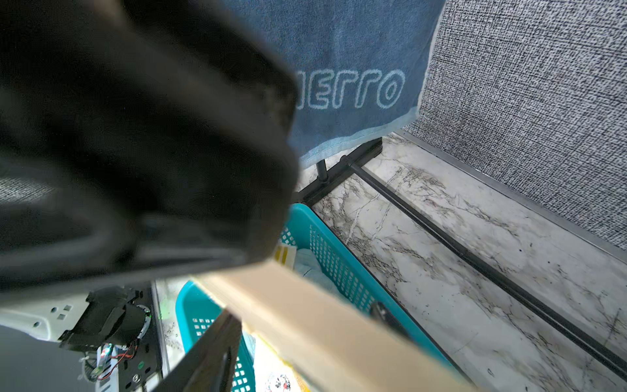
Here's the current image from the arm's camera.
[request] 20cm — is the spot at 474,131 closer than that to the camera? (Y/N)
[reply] N
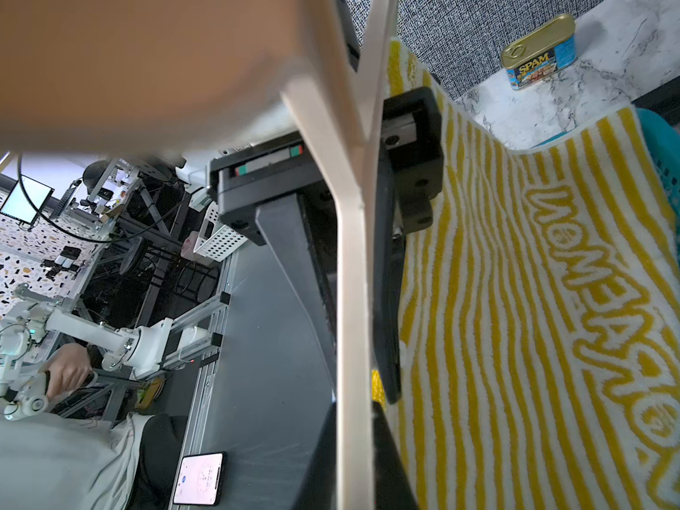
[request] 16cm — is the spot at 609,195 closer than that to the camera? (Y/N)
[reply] N
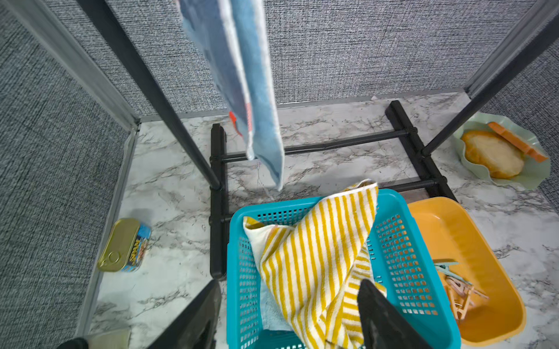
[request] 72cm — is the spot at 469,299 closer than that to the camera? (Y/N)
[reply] Y
